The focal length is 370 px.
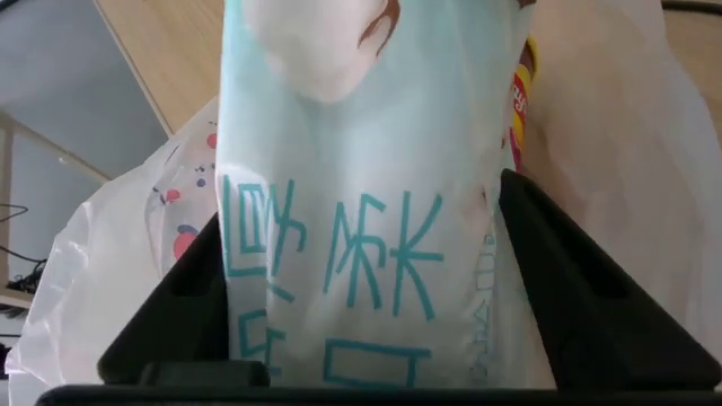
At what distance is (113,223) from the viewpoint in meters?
0.17

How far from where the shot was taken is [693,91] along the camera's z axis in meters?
0.22

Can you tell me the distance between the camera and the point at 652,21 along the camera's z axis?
0.25m

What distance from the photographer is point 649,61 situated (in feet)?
0.78

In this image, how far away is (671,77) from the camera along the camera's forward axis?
22.8cm

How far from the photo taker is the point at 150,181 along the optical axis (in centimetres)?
18.1

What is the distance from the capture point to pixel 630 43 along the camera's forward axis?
0.25 meters
